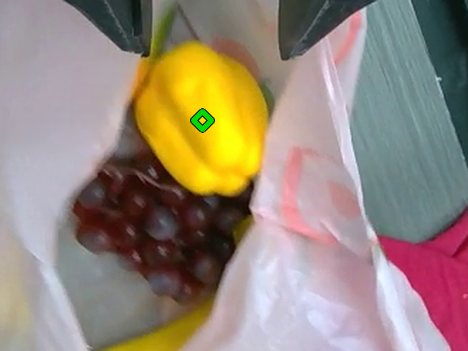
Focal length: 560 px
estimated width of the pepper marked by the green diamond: 76 mm
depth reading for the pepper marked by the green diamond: 321 mm
